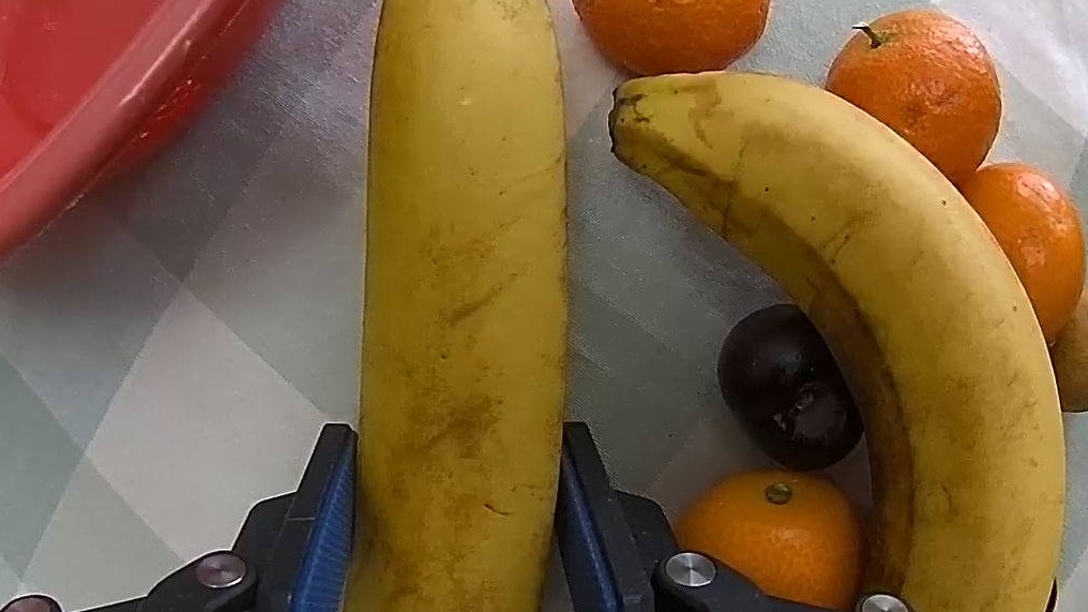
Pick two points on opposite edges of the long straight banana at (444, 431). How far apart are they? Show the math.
Real size ≈ 3.1 cm
Edges: (358, 422), (559, 444)
Size in the image = √((559 − 358)² + (444 − 422)²) = 202 px
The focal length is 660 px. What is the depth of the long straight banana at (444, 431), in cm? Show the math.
Distance from the camera = focal length × real size ÷ size in the image = 660 × 3.1 ÷ 202 = 10.1 cm
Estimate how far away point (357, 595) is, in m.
0.096
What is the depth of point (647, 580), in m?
0.073
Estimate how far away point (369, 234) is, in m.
0.104
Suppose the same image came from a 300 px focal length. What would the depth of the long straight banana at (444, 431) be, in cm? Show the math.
Distance from the camera = focal length × real size ÷ size in the image = 300 × 3.1 ÷ 202 = 4.6 cm
